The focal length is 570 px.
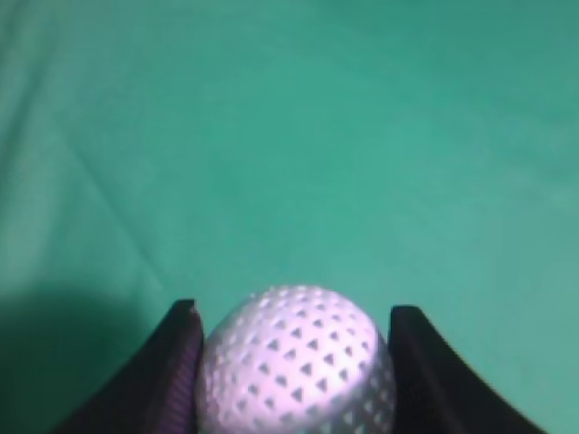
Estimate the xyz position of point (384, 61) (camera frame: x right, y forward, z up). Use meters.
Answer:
(0.061, 0.365, 0.101)

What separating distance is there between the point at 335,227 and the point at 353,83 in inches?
4.20

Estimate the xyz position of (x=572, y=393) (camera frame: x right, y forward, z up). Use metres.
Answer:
(0.115, 0.238, -0.071)

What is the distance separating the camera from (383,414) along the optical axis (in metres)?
0.105

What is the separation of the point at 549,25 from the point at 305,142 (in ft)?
0.569

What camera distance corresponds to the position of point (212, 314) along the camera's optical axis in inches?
10.98

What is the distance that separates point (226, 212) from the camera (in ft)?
1.039

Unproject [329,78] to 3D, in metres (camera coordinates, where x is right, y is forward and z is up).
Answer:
(0.026, 0.363, 0.089)

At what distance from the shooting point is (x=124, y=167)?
33.9cm

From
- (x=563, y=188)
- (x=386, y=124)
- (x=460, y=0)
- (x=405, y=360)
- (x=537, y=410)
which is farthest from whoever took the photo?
(x=460, y=0)

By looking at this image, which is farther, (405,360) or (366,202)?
(366,202)

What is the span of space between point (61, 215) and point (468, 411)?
0.284 metres

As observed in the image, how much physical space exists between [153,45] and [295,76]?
10.4 cm

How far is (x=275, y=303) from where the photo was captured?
0.115 m

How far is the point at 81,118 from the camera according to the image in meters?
0.361

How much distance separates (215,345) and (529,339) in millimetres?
187

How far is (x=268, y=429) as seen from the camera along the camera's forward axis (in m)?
0.100

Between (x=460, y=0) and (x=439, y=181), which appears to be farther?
(x=460, y=0)

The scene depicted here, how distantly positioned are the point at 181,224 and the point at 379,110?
0.135 metres

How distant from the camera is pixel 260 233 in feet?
1.006

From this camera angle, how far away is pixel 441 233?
0.291 m

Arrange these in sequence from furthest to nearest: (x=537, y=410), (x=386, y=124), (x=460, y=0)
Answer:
(x=460, y=0), (x=386, y=124), (x=537, y=410)

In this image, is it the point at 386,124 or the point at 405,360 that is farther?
the point at 386,124
